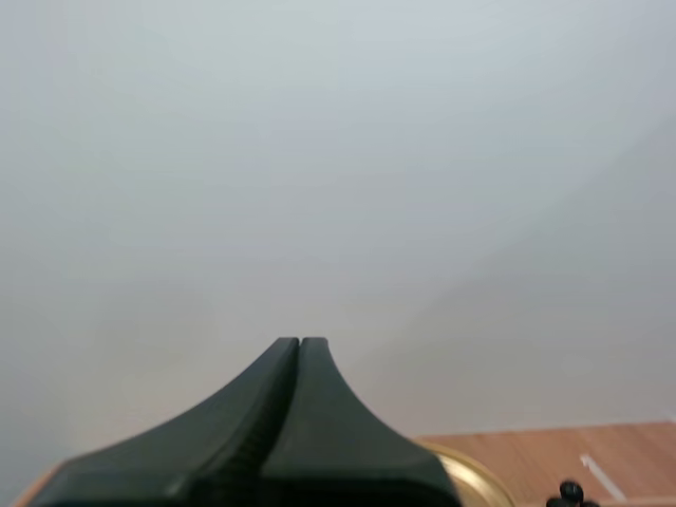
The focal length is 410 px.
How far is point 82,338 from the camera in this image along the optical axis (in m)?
0.506

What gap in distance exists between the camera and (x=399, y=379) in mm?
532

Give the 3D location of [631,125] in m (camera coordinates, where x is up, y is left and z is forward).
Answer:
(0.144, -0.328, 0.466)

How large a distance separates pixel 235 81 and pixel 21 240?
1.026 ft

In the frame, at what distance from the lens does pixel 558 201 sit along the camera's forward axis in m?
0.484

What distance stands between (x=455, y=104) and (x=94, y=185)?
1.371ft

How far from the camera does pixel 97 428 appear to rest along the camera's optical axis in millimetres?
534

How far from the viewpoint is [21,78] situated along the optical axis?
1.424 ft

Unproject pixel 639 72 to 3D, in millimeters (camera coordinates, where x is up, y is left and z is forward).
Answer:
(199, -328, 453)

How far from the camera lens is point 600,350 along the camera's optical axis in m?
0.531

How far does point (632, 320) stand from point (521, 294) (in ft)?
0.507

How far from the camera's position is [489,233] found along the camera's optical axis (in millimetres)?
491

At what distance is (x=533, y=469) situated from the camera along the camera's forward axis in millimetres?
486

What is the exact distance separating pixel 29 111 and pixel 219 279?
0.272m

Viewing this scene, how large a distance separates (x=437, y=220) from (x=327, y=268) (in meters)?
0.143

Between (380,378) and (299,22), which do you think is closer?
(299,22)

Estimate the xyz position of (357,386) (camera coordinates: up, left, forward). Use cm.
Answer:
(-17.6, -1.6, 53.1)

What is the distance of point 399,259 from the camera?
495 mm

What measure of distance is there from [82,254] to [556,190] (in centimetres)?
56.4

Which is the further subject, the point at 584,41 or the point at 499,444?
the point at 499,444

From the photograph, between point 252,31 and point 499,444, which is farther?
point 499,444
